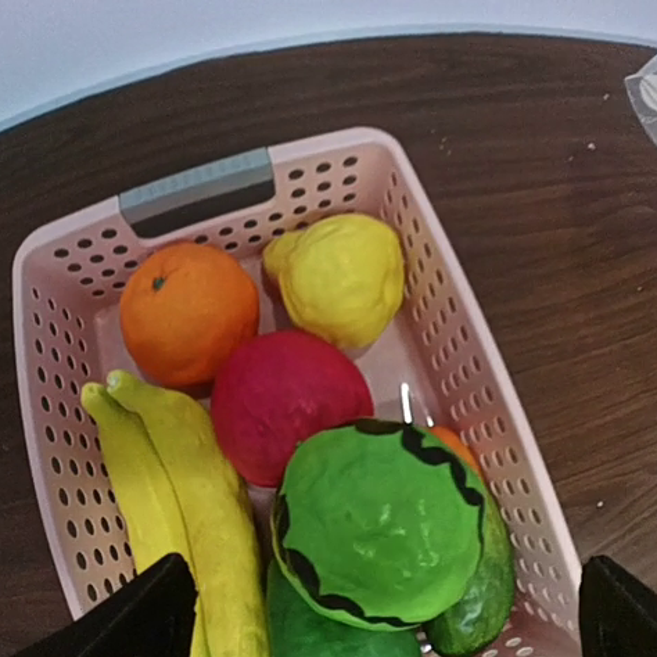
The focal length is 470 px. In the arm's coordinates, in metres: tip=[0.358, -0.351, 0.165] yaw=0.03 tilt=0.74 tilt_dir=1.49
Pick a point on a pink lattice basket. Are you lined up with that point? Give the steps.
Pink lattice basket: at (49, 416)
Where the gripper would land if lowered vertically: (371, 562)
Error right in the picture: about -0.151 m
Error up in the picture: about 0.045 m
Picture right, in the arm's axes = (cos(yaw), sin(yaw)) = (cos(0.03), sin(0.03)) = (1.000, 0.030)
Picture up, in the arm's axes = (-sin(yaw), cos(yaw)) = (-0.030, 1.000)
Move = error right * picture right + error up * picture up = -0.151 * (1.000, 0.030) + 0.045 * (-0.030, 1.000) = (-0.152, 0.040) m
Goal = tip + move = (0.358, -0.351) + (-0.152, 0.040) = (0.206, -0.311) m
Length of the move = sqrt((-0.152)^2 + 0.040^2) = 0.157 m
Lined up (within 0.02 m)? 0.157 >= 0.02, so no
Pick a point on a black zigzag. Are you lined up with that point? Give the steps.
Black zigzag: at (377, 520)
Where the gripper would land if lowered vertically: (371, 562)
Error right in the picture: about 0.001 m
Error up in the picture: about 0.013 m
Picture right, in the arm's axes = (cos(yaw), sin(yaw)) = (cos(0.03), sin(0.03)) = (1.000, 0.030)
Picture up, in the arm's axes = (-sin(yaw), cos(yaw)) = (-0.030, 1.000)
Move = error right * picture right + error up * picture up = 0.001 * (1.000, 0.030) + 0.013 * (-0.030, 1.000) = (0.001, 0.013) m
Goal = tip + move = (0.358, -0.351) + (0.001, 0.013) = (0.359, -0.338) m
Length of the move = sqrt(0.001^2 + 0.013^2) = 0.013 m
Lined up (within 0.02 m)? 0.013 < 0.02, so yes
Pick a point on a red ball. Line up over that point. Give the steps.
Red ball: at (280, 402)
Where the gripper would land if lowered vertically: (371, 562)
Error right in the picture: about -0.036 m
Error up in the picture: about 0.058 m
Picture right, in the arm's axes = (cos(yaw), sin(yaw)) = (cos(0.03), sin(0.03)) = (1.000, 0.030)
Picture up, in the arm's axes = (-sin(yaw), cos(yaw)) = (-0.030, 1.000)
Move = error right * picture right + error up * picture up = -0.036 * (1.000, 0.030) + 0.058 * (-0.030, 1.000) = (-0.038, 0.057) m
Goal = tip + move = (0.358, -0.351) + (-0.038, 0.057) = (0.320, -0.294) m
Length of the move = sqrt((-0.038)^2 + 0.057^2) = 0.069 m
Lined up already (within 0.02 m)? 0.069 >= 0.02, so no
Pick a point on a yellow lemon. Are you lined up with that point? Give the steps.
Yellow lemon: at (338, 277)
Where the gripper would land if lowered vertically: (371, 562)
Error right in the picture: about -0.013 m
Error up in the picture: about 0.119 m
Picture right, in the arm's axes = (cos(yaw), sin(yaw)) = (cos(0.03), sin(0.03)) = (1.000, 0.030)
Picture up, in the arm's axes = (-sin(yaw), cos(yaw)) = (-0.030, 1.000)
Move = error right * picture right + error up * picture up = -0.013 * (1.000, 0.030) + 0.119 * (-0.030, 1.000) = (-0.017, 0.119) m
Goal = tip + move = (0.358, -0.351) + (-0.017, 0.119) = (0.341, -0.232) m
Length of the move = sqrt((-0.017)^2 + 0.119^2) = 0.120 m
Lined up (within 0.02 m)? 0.120 >= 0.02, so no
